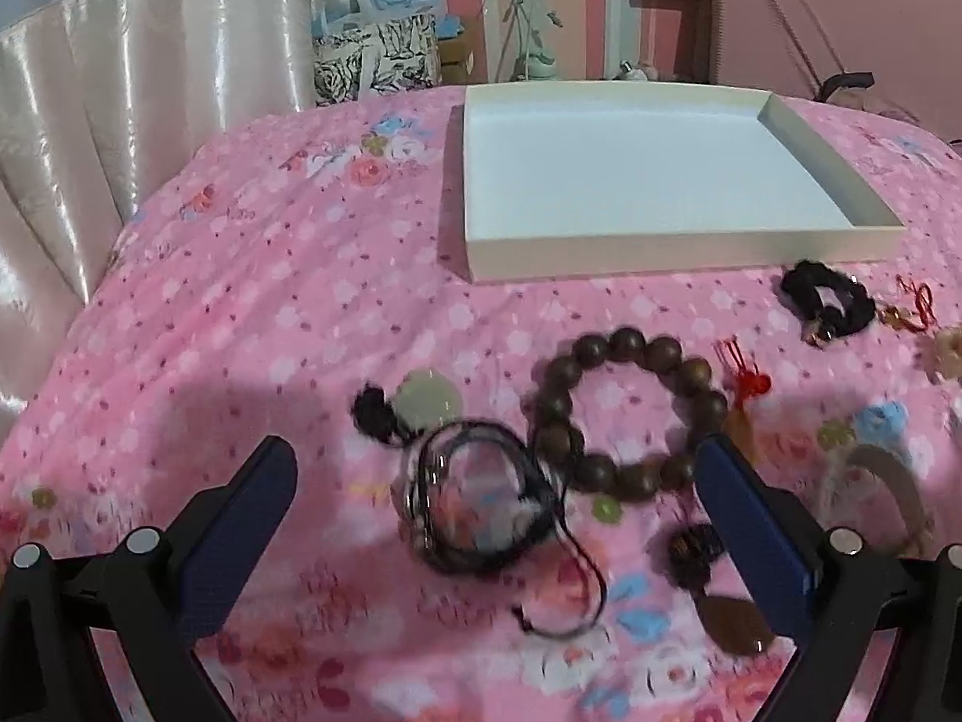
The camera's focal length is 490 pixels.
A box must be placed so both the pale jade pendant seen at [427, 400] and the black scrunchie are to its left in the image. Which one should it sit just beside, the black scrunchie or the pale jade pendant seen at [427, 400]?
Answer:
the black scrunchie
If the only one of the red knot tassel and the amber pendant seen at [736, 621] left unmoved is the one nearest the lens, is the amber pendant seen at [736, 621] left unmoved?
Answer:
yes
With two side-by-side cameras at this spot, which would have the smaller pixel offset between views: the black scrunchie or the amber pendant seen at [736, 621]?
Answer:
the black scrunchie
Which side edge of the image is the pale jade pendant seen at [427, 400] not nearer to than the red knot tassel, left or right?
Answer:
right
